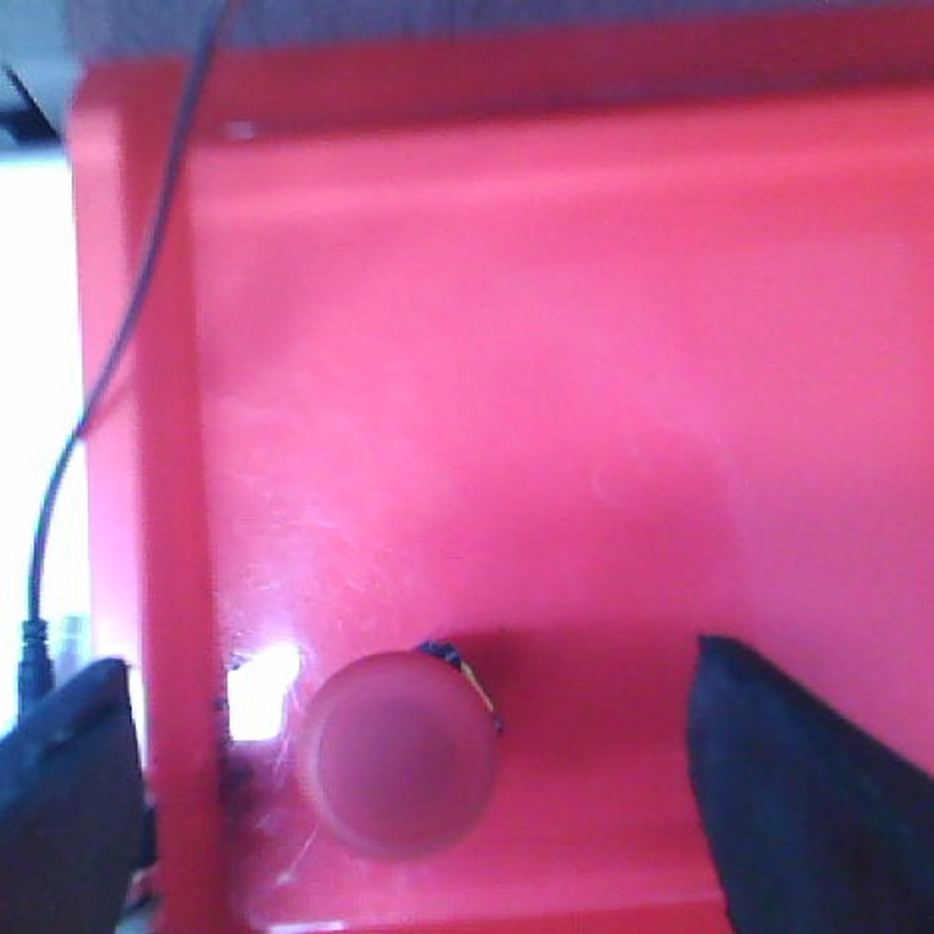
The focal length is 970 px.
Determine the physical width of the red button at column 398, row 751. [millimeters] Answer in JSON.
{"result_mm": 38}

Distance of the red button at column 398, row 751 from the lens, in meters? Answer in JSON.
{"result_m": 0.183}

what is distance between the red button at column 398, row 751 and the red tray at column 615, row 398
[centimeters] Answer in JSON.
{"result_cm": 12.8}

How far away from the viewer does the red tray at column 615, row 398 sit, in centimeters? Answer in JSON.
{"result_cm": 27.1}

